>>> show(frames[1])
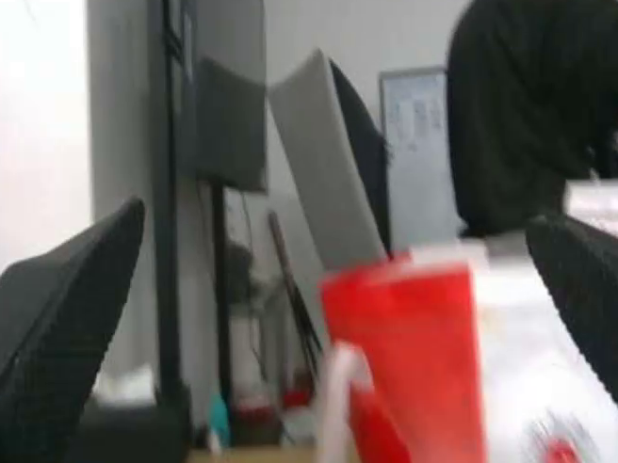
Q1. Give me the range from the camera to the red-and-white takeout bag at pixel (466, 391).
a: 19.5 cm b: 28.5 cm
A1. b

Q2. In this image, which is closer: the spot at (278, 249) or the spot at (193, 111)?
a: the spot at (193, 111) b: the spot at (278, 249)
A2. a

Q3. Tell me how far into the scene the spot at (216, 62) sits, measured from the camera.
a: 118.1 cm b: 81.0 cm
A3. a

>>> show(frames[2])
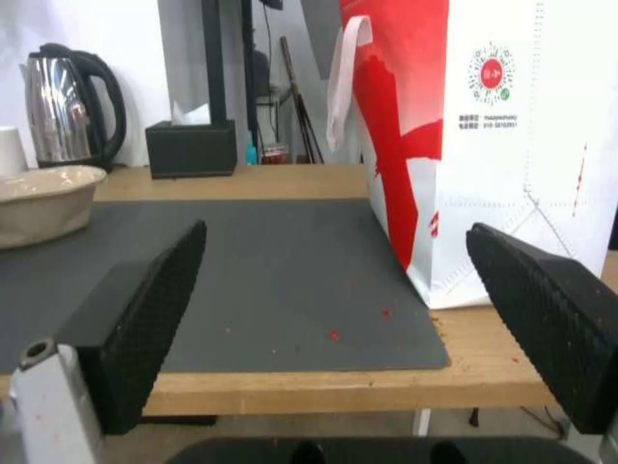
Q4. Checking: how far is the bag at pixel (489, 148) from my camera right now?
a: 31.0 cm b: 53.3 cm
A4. a

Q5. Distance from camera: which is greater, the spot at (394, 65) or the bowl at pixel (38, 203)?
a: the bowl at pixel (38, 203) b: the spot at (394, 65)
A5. a

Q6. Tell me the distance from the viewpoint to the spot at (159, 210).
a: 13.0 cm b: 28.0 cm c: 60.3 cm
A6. c

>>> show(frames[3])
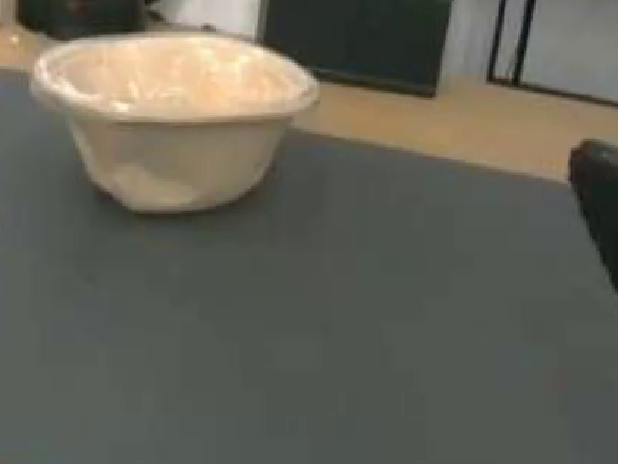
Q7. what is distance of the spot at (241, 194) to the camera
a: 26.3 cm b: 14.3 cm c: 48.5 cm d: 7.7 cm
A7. c

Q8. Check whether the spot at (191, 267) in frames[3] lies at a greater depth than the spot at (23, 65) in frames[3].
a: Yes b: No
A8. b

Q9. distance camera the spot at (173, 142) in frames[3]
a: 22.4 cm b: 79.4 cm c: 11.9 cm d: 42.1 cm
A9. d

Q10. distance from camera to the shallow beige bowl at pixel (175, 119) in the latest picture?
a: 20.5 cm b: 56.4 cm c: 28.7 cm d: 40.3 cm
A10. d

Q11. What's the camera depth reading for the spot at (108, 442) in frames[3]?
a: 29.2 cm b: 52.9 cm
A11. a

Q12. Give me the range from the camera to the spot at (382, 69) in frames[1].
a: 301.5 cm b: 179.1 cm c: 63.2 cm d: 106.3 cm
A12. a

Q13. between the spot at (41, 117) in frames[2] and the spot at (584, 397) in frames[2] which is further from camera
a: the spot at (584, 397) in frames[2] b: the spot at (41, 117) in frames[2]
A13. b

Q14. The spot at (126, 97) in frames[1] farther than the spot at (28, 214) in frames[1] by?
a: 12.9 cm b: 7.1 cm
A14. a

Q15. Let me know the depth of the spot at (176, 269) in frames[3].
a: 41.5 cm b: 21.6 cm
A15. a

